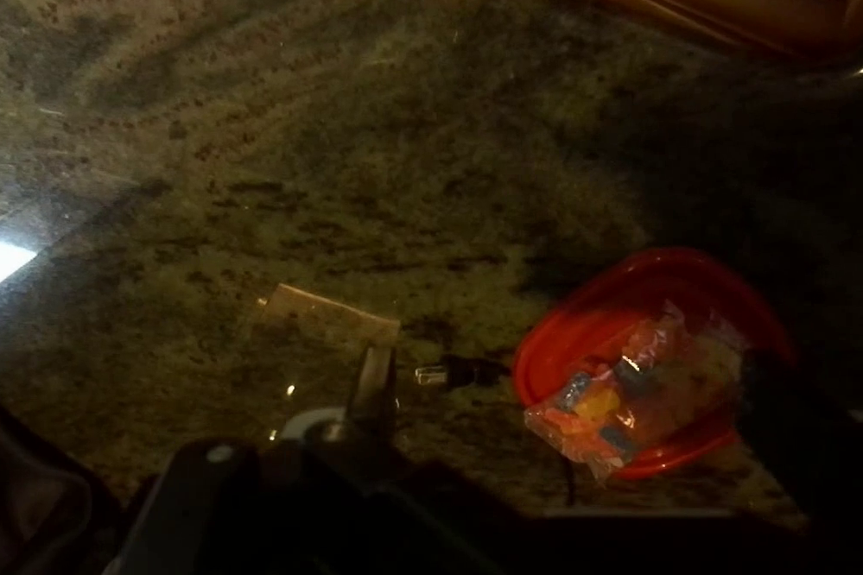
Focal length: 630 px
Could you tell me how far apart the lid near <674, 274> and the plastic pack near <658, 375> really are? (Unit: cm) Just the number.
7

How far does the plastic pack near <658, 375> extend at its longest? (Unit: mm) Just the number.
136

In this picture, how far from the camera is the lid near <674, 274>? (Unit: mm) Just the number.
366

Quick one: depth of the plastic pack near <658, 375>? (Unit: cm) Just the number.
39

